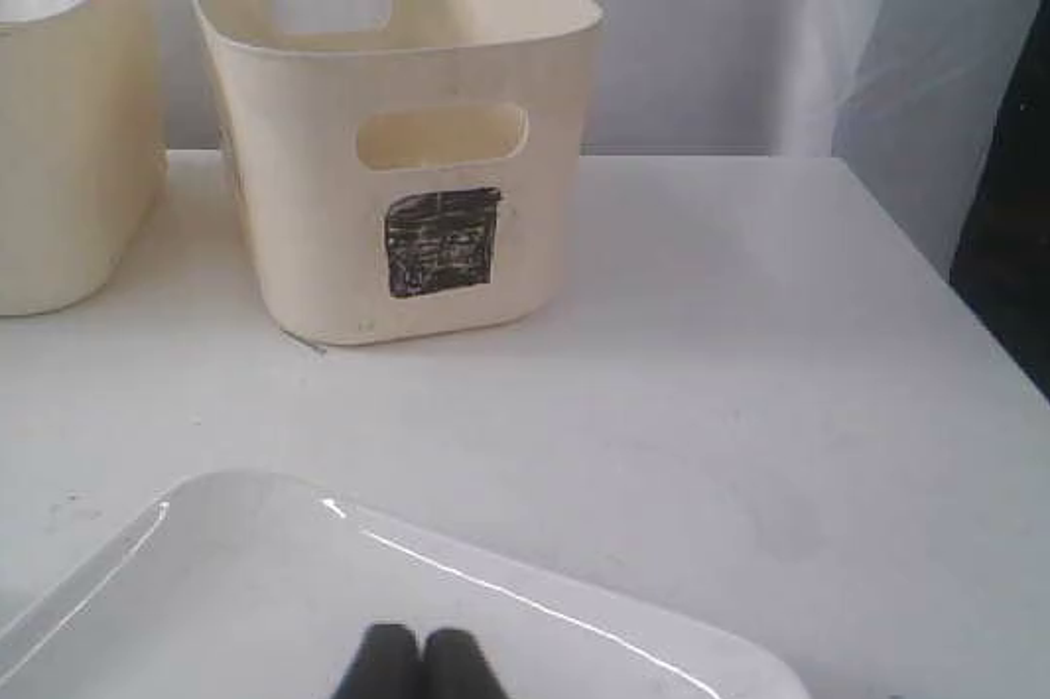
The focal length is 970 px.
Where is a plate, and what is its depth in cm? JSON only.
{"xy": [186, 670], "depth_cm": 33.8}
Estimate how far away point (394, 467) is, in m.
0.43
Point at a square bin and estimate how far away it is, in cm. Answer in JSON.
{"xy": [400, 170], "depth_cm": 44.0}
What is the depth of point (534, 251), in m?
0.49
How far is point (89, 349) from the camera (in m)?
0.52
